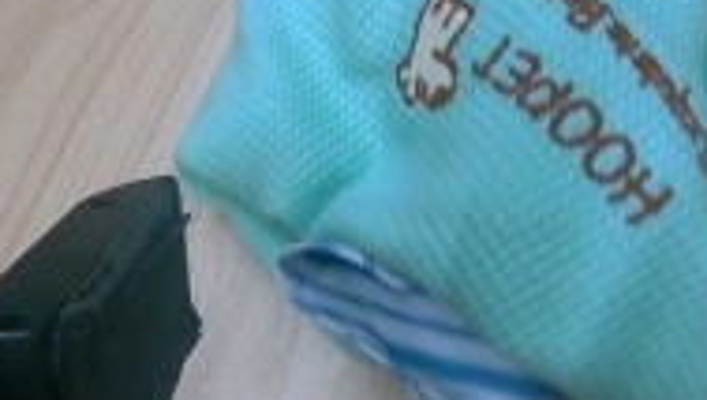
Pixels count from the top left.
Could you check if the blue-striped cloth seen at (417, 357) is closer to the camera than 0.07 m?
No.
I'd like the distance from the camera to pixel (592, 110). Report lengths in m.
The range from the camera to pixel (592, 110) is 0.141 m.
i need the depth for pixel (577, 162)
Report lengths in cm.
The z-distance from the camera to pixel (577, 162) is 14.0 cm.
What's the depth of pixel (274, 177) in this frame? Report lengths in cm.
From the viewpoint of this photo, pixel (274, 177) is 17.1 cm away.
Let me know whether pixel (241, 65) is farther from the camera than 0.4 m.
No.
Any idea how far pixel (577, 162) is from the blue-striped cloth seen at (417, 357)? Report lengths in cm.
The real-world distance between pixel (577, 162) and the blue-striped cloth seen at (417, 357) is approximately 5.0 cm.
